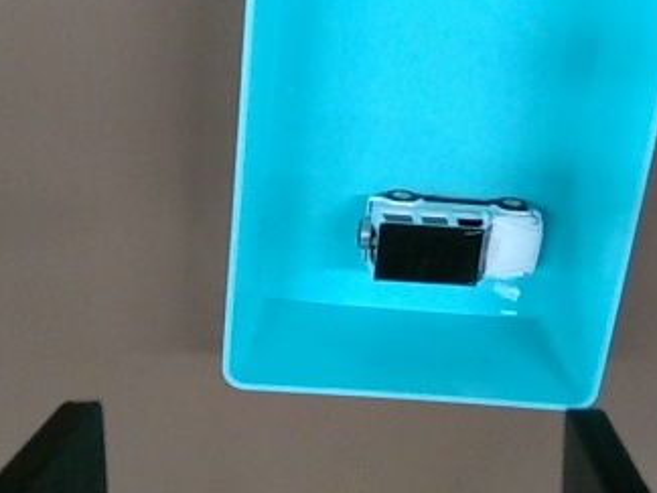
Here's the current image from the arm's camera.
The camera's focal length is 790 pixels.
required lateral move for the toy: right
left-right and up-down from the tool axis to the bin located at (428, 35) (inches; use signs: + is right and up): [+1.4, +3.4]
forward gripper travel left to the toy (inches): 13.1
fingers to the bin forward along the tool axis (inches): 13.3
